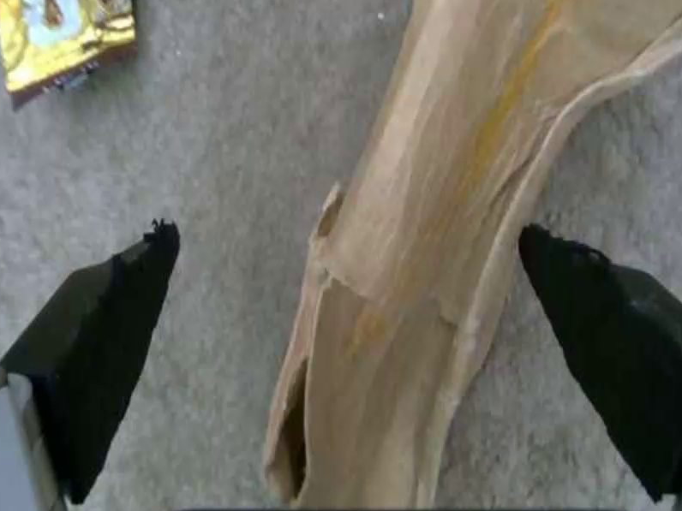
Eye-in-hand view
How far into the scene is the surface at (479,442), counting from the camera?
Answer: 15.3cm
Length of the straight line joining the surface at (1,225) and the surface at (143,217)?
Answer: 7.1cm
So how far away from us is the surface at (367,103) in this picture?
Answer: 15.7cm
